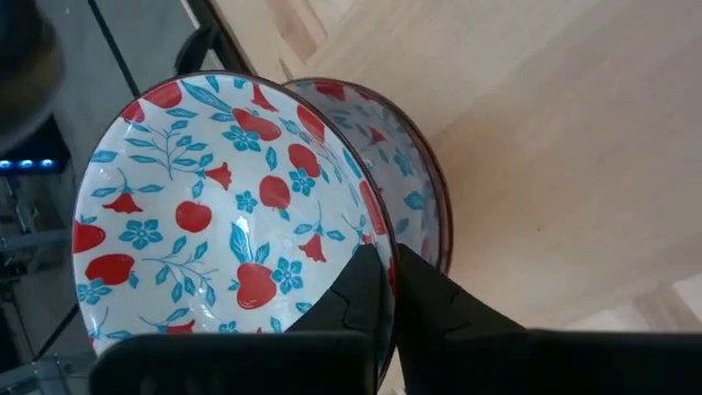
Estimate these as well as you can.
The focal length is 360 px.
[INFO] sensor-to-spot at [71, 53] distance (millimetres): 2534
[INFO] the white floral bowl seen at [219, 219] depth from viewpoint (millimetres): 153
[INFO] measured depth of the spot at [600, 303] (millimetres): 152
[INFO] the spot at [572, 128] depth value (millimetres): 151
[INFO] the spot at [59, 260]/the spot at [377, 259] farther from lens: spot at [59, 260]
